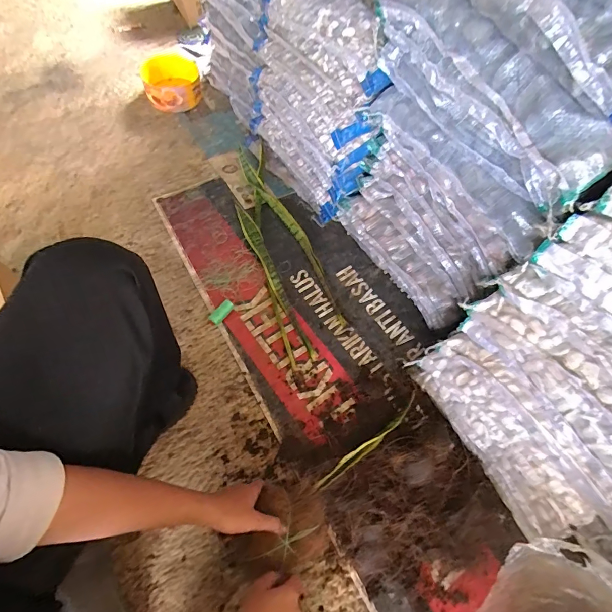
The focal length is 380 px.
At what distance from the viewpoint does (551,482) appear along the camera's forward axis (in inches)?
21.10

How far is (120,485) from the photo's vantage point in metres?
0.374

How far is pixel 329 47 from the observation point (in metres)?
0.595

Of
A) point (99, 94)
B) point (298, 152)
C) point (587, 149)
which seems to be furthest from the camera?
point (99, 94)

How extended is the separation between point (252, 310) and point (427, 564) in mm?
503

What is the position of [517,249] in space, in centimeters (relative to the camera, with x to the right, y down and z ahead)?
(28.0, -7.4, 50.6)

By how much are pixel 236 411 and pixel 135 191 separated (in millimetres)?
543

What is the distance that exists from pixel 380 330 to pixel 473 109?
1.385ft

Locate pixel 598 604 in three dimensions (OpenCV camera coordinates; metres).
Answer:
(0.353, 0.361, 0.462)

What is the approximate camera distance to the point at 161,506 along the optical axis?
1.322ft

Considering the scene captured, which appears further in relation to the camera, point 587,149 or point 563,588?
point 563,588

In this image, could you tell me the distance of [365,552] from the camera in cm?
57.1

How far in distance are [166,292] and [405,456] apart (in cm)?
52.7

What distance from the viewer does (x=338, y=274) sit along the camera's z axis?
2.619 feet

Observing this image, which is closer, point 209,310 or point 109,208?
point 209,310

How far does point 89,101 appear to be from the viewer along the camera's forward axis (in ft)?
3.238

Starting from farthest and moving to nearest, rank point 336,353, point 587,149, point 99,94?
point 99,94 > point 336,353 > point 587,149

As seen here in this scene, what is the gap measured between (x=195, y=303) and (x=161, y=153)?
1.368 ft

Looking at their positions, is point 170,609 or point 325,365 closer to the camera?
point 170,609

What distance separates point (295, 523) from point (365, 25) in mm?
710

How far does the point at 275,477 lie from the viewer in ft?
2.028

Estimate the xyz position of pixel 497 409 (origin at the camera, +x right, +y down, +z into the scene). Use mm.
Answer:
(287, 155, 572)

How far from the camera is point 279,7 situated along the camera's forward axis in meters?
0.642
